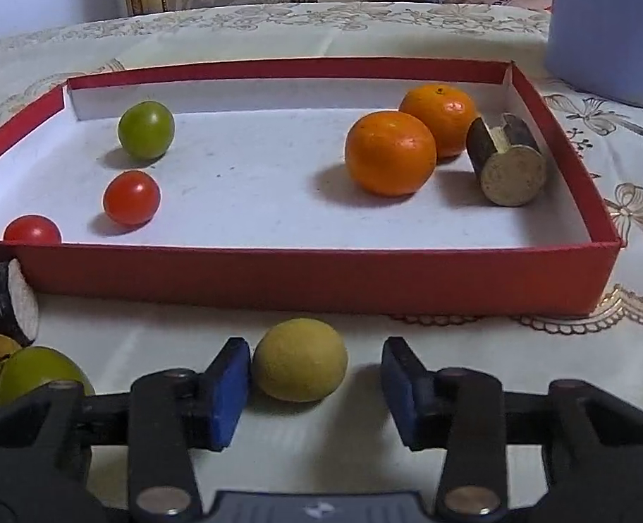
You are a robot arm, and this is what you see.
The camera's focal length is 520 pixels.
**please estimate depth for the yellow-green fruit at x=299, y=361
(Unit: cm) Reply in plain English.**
The yellow-green fruit at x=299, y=361 lies at roughly 13.8 centimetres from the camera.

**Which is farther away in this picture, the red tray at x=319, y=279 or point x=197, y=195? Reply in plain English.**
Of the red tray at x=319, y=279 and point x=197, y=195, the more distant from the viewpoint is point x=197, y=195.

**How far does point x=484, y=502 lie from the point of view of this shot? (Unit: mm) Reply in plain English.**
Point x=484, y=502 sits 59 millimetres from the camera.

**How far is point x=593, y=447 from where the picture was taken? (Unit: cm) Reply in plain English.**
In camera coordinates, point x=593, y=447 has a depth of 6.6 centimetres.

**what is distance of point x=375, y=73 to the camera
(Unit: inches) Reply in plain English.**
The camera sees point x=375, y=73 at a depth of 12.4 inches.

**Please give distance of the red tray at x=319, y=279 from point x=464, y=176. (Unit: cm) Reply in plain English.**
The Euclidean distance from the red tray at x=319, y=279 to point x=464, y=176 measures 11.9 centimetres.

